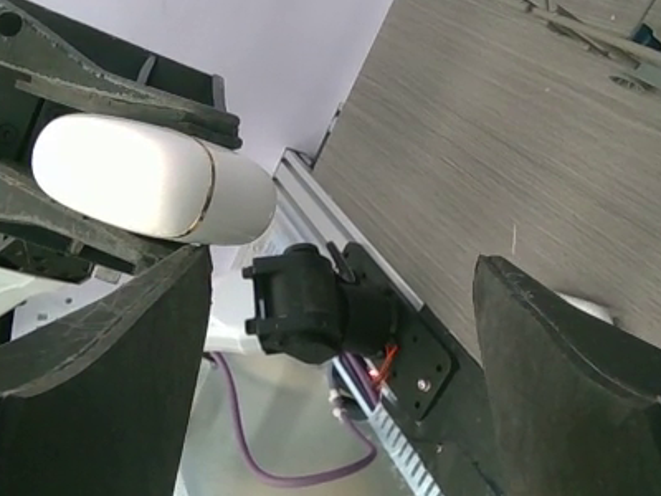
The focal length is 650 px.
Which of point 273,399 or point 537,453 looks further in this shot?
point 273,399

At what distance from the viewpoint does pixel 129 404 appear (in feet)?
0.327

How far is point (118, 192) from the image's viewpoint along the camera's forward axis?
132mm

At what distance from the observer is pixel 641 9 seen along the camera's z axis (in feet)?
1.478

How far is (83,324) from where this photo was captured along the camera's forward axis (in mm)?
99

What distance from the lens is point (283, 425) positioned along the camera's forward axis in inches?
29.36

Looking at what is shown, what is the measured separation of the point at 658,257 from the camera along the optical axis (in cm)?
41.8

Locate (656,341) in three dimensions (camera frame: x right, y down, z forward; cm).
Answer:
(20.9, 6.0, 41.3)

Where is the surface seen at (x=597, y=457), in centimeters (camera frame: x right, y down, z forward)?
(3.1, 2.5, 7.7)

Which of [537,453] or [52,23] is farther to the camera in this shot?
[52,23]

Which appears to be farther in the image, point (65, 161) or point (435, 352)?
point (435, 352)

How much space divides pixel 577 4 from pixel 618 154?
13.8 centimetres

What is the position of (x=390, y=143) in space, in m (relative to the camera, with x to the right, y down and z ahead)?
(0.063, -0.110, 0.668)

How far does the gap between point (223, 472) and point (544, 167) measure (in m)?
0.564

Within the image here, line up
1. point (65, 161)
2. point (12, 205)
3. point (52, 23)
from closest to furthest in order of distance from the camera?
point (65, 161)
point (12, 205)
point (52, 23)

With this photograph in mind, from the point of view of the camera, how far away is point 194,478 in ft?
2.958

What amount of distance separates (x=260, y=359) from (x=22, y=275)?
0.468 meters

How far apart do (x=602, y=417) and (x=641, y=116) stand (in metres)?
0.425

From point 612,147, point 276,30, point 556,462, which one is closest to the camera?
point 556,462

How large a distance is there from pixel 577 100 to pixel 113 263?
391 millimetres

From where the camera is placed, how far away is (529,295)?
0.112m

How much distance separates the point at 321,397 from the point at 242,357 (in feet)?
0.617

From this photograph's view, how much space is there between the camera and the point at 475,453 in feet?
1.699
